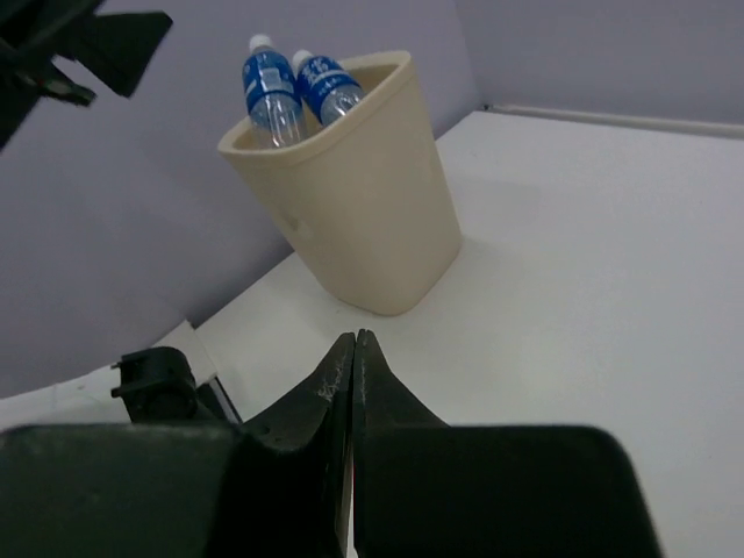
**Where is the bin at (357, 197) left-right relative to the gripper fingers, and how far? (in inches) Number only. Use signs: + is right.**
-0.4

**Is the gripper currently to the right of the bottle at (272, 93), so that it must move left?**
yep

